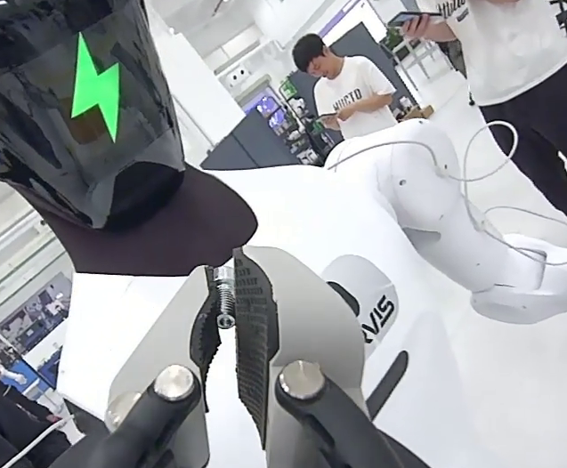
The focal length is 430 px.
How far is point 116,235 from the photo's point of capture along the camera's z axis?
332mm

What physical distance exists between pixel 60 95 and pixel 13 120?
32mm

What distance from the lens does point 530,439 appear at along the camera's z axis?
129.0cm

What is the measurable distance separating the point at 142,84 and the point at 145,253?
0.395ft

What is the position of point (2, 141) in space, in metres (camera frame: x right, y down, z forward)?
(-0.178, -0.057, 0.260)

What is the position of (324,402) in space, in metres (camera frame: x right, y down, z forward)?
(0.007, 0.033, 0.080)

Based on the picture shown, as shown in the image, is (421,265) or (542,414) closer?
(421,265)

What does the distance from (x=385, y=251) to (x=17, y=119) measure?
0.257 m

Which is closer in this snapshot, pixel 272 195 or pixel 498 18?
pixel 272 195

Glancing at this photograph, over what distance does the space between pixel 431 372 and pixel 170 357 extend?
0.927 feet

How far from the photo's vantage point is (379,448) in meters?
0.072

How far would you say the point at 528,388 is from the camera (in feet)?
4.813

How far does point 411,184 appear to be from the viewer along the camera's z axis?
0.431m

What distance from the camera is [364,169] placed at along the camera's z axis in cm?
42.7

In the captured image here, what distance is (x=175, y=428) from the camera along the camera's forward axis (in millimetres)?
77

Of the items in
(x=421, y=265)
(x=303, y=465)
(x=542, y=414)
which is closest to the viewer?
(x=303, y=465)

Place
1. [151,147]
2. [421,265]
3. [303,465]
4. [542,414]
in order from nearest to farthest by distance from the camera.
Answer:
[303,465], [151,147], [421,265], [542,414]

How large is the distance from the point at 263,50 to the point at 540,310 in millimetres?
6440

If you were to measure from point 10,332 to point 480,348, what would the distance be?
16.093 feet

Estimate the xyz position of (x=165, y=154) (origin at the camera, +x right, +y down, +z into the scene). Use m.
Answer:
(-0.096, -0.060, 0.332)

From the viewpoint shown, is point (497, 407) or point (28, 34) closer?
point (28, 34)

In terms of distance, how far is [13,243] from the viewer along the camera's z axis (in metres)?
5.064

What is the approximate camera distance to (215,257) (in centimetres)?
29.4
